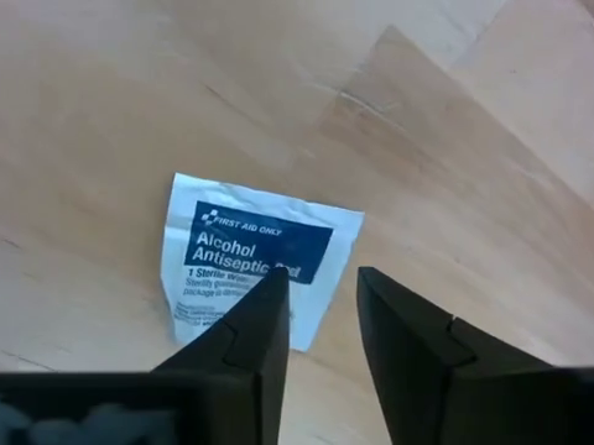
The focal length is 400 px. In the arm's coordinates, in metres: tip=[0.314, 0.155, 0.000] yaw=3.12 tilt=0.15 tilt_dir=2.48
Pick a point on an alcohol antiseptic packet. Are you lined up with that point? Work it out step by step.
Alcohol antiseptic packet: pixel (234, 247)
Where the gripper would land: (322, 258)
Gap right in the image ≈ -0.026 m
Gap up in the image ≈ 0.006 m
Image right, in the arm's axes = (cos(yaw), sin(yaw)) = (cos(3.12), sin(3.12)) = (-1.000, 0.022)
Image up, in the arm's axes = (-sin(yaw), cos(yaw)) = (-0.022, -1.000)
Move = gap right × image right + gap up × image up = -0.026 × (-1.000, 0.022) + 0.006 × (-0.022, -1.000) = (0.026, -0.007) m
Target = tip + move = (0.314, 0.155) + (0.026, -0.007) = (0.340, 0.148) m
Distance to move = √(0.026² + (-0.007)²) = 0.027 m
Lined up (within 0.02 m)? 0.027 ≥ 0.02, so no
